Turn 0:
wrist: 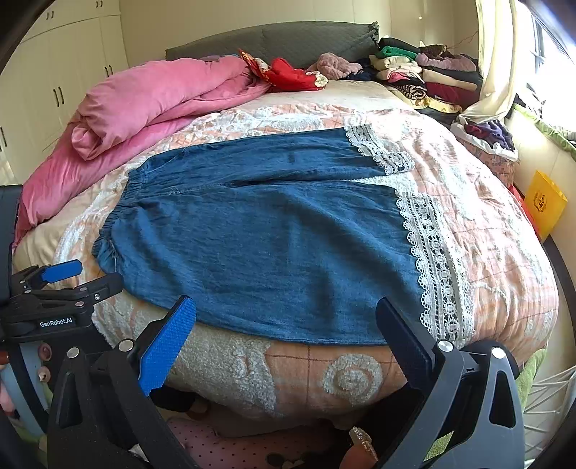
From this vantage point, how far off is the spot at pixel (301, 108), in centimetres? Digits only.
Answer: 62.2
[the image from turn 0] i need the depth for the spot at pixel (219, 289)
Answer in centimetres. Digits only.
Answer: 21.6
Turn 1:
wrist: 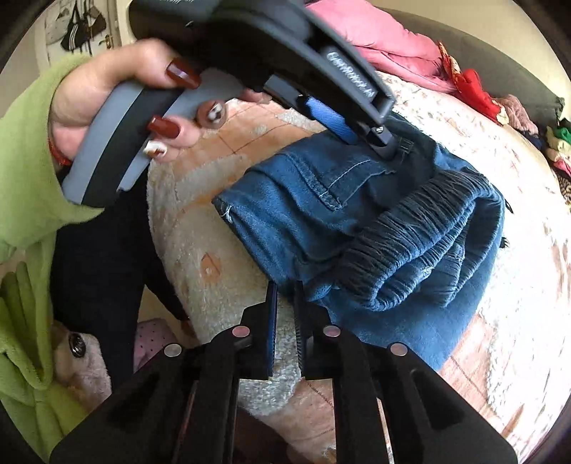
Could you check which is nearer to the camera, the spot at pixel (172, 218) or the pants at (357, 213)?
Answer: pants at (357, 213)
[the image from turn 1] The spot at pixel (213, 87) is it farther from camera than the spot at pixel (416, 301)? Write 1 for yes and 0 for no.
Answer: 0
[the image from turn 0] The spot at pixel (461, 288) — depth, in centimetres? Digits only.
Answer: 17.4
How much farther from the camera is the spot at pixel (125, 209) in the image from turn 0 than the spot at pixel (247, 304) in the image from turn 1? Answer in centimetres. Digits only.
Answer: 16.9
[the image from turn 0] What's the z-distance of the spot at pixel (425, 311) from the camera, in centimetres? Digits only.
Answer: 17.3
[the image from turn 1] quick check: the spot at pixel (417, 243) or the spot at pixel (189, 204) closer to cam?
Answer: spot at pixel (417, 243)
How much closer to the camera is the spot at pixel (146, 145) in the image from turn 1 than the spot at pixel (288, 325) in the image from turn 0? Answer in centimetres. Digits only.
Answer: 10.7
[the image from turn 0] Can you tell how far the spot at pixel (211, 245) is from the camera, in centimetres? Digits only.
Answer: 24.8
